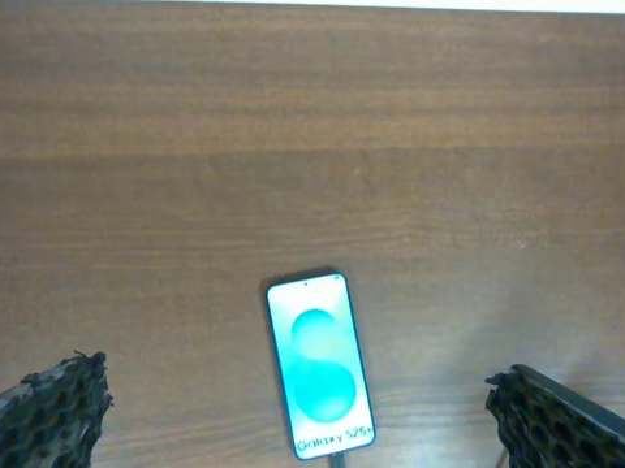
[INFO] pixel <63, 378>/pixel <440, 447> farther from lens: pixel <440, 447>
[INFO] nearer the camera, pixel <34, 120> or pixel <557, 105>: pixel <34, 120>
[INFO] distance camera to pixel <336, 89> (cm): 41.5
